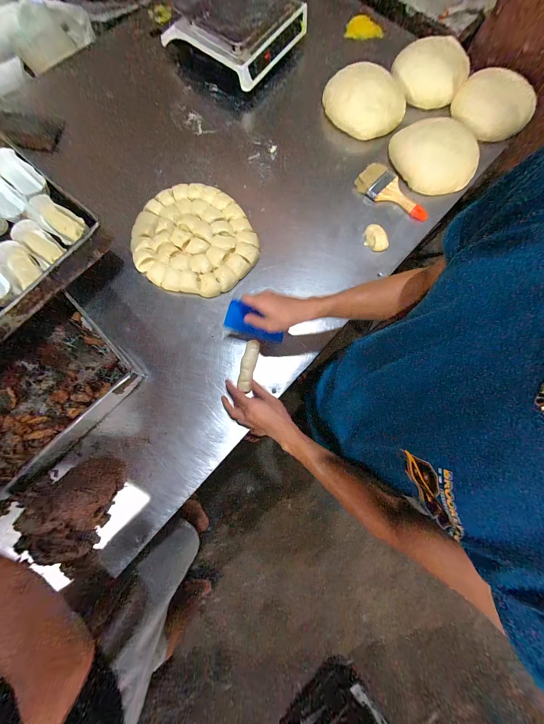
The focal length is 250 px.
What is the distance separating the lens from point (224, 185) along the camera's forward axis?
0.692 m

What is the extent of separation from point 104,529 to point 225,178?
911 millimetres

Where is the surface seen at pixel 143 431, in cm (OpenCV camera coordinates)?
(-28.6, 15.5, 54.8)

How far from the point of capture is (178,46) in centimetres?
76.9

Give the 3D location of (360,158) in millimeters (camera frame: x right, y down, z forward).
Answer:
(268, -614, 742)

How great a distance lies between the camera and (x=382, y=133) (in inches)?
30.62

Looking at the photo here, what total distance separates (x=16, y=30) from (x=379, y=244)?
8.249ft

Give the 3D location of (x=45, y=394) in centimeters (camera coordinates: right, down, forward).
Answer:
(-51.7, 7.5, 56.2)

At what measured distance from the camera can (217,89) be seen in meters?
0.809

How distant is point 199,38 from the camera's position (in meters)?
0.723

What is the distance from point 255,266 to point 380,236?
0.340 meters

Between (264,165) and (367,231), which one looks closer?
(367,231)

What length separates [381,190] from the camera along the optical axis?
2.279ft

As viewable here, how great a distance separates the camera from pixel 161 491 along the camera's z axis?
1.720 feet

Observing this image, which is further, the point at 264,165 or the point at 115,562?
the point at 264,165

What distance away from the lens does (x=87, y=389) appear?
1.850 feet

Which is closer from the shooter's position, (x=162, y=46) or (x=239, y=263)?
(x=239, y=263)

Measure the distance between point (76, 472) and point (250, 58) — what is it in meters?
1.201

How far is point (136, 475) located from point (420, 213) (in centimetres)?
98.5

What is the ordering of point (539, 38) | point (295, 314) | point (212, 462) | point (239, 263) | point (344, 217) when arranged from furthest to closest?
point (539, 38)
point (344, 217)
point (239, 263)
point (212, 462)
point (295, 314)

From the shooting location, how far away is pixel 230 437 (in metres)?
0.546

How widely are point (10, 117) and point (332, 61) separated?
108.3cm

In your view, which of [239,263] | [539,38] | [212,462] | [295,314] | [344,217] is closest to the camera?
[295,314]
